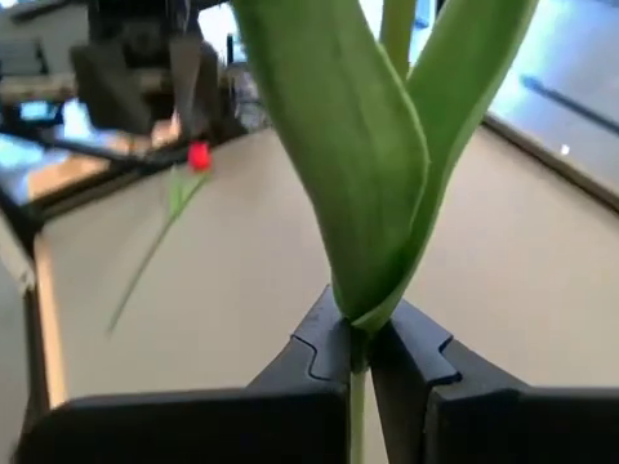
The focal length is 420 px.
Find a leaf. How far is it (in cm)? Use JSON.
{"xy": [329, 83], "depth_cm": 6.9}
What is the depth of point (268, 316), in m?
0.522
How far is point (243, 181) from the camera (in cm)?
69.0
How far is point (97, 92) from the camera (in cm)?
24.4
